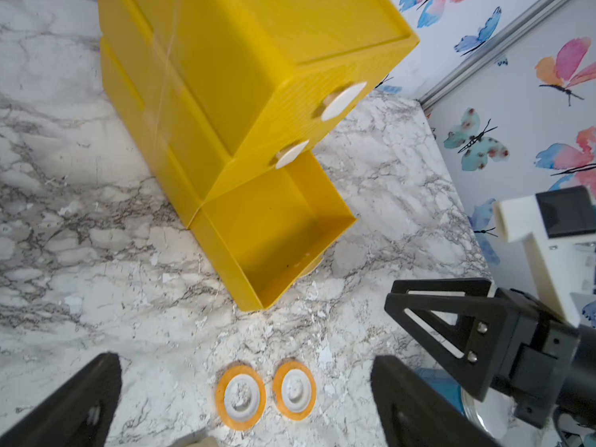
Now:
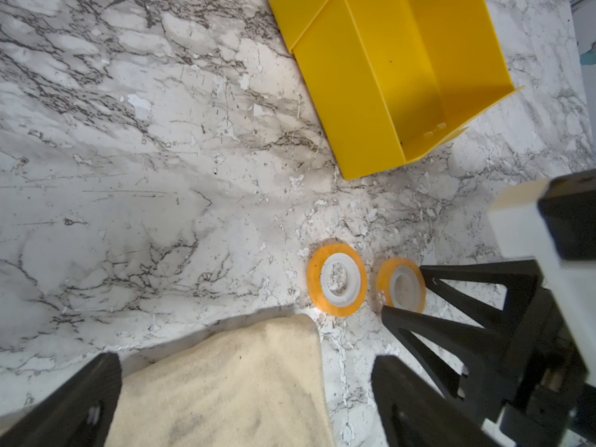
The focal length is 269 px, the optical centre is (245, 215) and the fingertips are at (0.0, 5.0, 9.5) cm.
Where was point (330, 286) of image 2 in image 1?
[236, 404]
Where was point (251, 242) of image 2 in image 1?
[165, 385]
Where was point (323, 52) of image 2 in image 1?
[203, 236]
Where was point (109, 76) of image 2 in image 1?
[50, 288]
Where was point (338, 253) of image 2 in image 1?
[238, 375]
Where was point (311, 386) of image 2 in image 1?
out of view
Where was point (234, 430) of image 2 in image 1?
out of view
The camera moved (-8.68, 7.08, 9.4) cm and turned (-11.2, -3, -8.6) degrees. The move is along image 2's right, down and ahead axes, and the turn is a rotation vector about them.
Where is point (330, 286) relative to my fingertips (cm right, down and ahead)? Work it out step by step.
Match in image 1: (236, 404)
Lens distortion: small
With the camera's turn undone = (236, 404) rotated by (11.2, 3, 8.6) degrees = (229, 332)
Parallax in x = 229 - 330 = -101 px
Pixels from centre = 229 - 245 = -16 px
Depth = (focal length × move right - pixels from centre × move ahead) / parallax = (269 × (-8.68) - (-16) × 9.4) / (-101) = (-2334.92 - (-150.4)) / (-101) = -2184.52 / (-101) = 21.6 cm
Right of the camera ≈ 6.8 cm
Down from the camera ≈ 5.4 cm
From the fingertips = (right, down, depth) - fingertips = (6.8, 5.4, 21.6) - (0.0, 5.0, 9.5) = (6.8, 0.4, 12.1) cm
Between the fingers? no
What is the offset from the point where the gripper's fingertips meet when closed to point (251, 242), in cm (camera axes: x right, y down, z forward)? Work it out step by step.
Match in image 1: (165, 385)
Lens distortion: small
With the camera's turn undone = (165, 385) rotated by (11.2, 3, 8.6) degrees = (168, 306)
Parallax in x = 168 - 251 = -83 px
Pixels from centre = 168 - 245 = -77 px
Depth = (focal length × move right - pixels from centre × move ahead) / parallax = (269 × (-8.68) - (-77) × 9.4) / (-83) = (-2334.92 - (-723.8)) / (-83) = -1611.12 / (-83) = 19.4 cm
Right of the camera = (x - centre x) × depth / focal length = (251 - 245) × 19.4 / 269 = 0.4 cm
Down from the camera = (y - centre y) × depth / focal length = (242 - 215) × 19.4 / 269 = 1.9 cm
From the fingertips = (right, down, depth) - fingertips = (0.4, 1.9, 19.4) - (0.0, 5.0, 9.5) = (0.4, -3.1, 9.9) cm
Between the fingers? no
